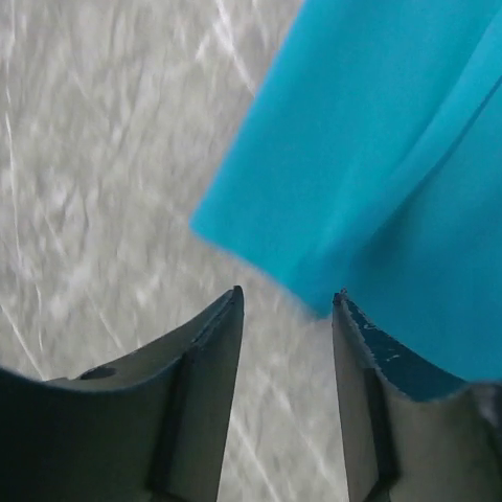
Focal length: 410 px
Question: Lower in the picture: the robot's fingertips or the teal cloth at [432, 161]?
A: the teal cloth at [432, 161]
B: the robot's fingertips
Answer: B

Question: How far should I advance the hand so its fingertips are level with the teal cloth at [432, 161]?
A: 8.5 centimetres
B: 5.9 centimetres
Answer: B

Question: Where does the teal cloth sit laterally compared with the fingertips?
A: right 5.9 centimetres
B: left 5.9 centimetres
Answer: A

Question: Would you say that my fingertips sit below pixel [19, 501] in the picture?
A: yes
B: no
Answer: B

